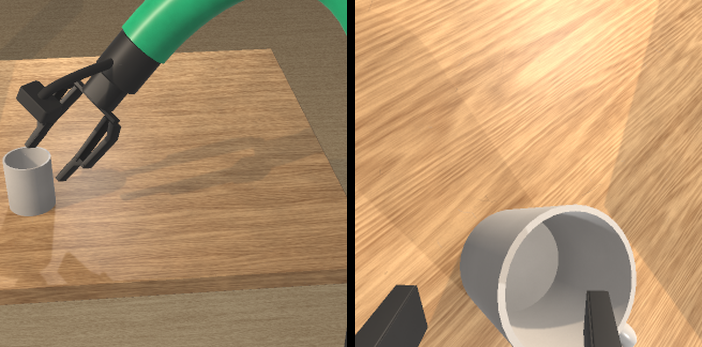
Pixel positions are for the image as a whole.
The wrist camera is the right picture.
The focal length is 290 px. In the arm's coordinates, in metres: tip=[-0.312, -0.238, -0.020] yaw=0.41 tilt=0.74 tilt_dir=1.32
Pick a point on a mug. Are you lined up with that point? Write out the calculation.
Mug: pixel (548, 278)
Where the gripper would land if lowered vertically: (503, 309)
Gap right in the image ~ 0.059 m
Gap up in the image ~ -0.006 m (measured parallel to the ground, though from here the point appears above the landing spot)
Image right, in the arm's axes = (cos(yaw), sin(yaw)) = (cos(0.41), sin(0.41)) = (0.917, 0.399)
Image up, in the arm's axes = (-sin(yaw), cos(yaw)) = (-0.399, 0.917)
Move = gap right * image right + gap up * image up = 0.059 * (0.917, 0.399) + (-0.006) * (-0.399, 0.917) = (0.056, 0.018) m
New position = tip + move = (-0.312, -0.238) + (0.056, 0.018) = (-0.256, -0.220) m
Distance to move = sqrt(0.056**2 + 0.018**2) = 0.059 m
Lined up (within 0.02 m)? 0.059 >= 0.02, so no
